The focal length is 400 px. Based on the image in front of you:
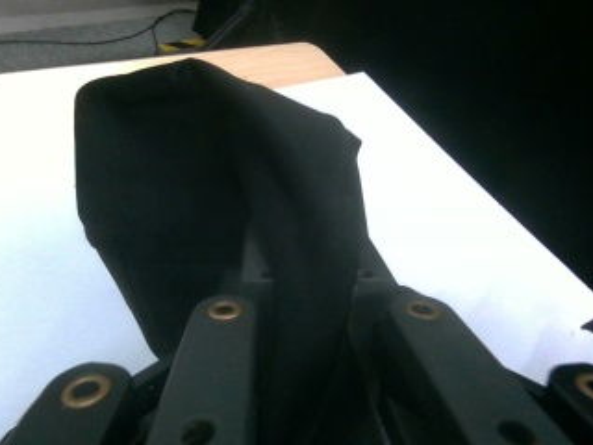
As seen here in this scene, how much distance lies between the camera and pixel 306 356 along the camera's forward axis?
82 mm

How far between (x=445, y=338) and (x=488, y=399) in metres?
0.013

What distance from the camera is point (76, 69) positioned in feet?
1.267

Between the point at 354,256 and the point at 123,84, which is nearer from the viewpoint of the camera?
the point at 354,256

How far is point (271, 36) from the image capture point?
148.3cm

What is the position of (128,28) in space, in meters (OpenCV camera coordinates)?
(-0.658, -0.762, 1.513)

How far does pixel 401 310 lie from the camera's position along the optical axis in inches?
2.88

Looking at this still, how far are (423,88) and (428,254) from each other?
0.893 m

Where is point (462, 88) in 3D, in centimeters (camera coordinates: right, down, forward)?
(42.7, -34.8, 107.6)

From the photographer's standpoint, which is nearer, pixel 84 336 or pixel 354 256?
pixel 354 256

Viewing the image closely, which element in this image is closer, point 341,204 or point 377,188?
point 341,204

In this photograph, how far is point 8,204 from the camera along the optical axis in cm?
25.9

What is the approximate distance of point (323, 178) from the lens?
0.096 metres

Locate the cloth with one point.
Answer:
[239, 186]

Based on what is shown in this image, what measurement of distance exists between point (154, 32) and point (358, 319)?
177.4 cm

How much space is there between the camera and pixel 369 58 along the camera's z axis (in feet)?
4.196

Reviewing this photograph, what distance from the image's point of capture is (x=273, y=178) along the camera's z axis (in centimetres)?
9.9
